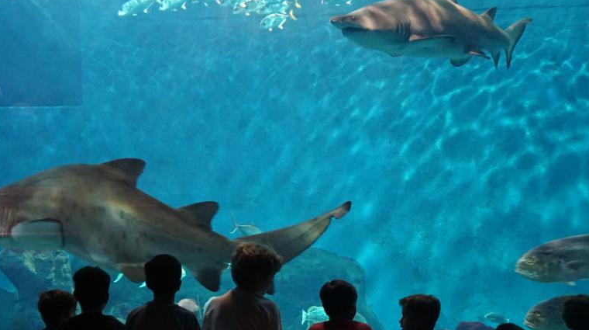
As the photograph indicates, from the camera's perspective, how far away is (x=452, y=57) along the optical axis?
5.42 m

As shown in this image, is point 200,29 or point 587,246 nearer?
point 587,246

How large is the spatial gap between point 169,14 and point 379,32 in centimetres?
2206

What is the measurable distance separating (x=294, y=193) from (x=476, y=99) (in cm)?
766

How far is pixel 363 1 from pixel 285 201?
817cm

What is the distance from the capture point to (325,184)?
21748 millimetres

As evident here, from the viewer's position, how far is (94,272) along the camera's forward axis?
306 cm

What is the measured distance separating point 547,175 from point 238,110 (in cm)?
1176

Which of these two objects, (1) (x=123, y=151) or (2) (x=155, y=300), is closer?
(2) (x=155, y=300)

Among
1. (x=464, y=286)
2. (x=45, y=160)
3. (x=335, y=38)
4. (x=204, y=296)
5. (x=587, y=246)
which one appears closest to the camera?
(x=587, y=246)

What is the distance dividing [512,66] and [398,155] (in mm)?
4827

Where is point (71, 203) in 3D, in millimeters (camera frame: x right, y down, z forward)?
(-1481, 261, 3821)

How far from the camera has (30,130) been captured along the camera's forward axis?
2590cm

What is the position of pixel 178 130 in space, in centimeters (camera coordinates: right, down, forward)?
(-468, -139, 2338)

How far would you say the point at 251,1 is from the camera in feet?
47.6

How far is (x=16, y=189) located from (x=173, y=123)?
19.9 m

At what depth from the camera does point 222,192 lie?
22.4m

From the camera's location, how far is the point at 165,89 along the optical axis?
23.5 meters

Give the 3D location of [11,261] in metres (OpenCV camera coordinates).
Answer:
(-6.42, 2.19, 12.96)

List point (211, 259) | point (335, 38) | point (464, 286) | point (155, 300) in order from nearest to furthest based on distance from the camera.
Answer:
1. point (155, 300)
2. point (211, 259)
3. point (464, 286)
4. point (335, 38)

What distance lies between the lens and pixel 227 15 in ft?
76.1

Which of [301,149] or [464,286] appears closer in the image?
[464,286]

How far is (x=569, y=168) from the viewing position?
56.7 ft
